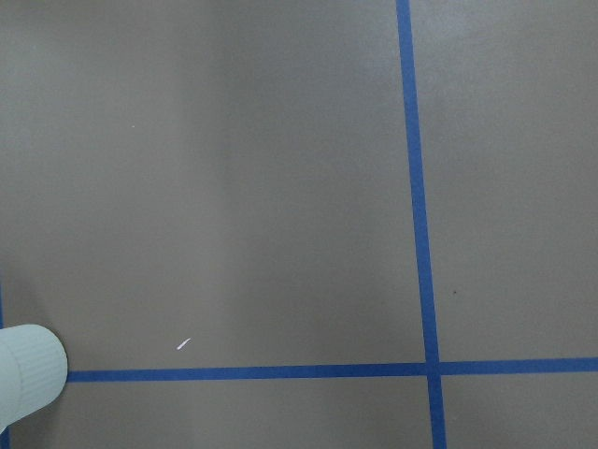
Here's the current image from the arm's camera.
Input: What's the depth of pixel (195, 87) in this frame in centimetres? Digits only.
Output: 37.6
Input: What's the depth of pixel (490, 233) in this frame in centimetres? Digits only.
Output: 32.5
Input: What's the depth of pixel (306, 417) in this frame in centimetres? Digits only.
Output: 34.8
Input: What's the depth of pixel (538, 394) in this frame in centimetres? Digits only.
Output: 31.5
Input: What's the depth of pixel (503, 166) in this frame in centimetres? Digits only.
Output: 32.4
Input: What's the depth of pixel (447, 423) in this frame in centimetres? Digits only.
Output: 32.7
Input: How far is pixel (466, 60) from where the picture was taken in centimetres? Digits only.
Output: 33.2
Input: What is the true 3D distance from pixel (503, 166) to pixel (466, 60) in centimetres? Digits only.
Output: 8.7
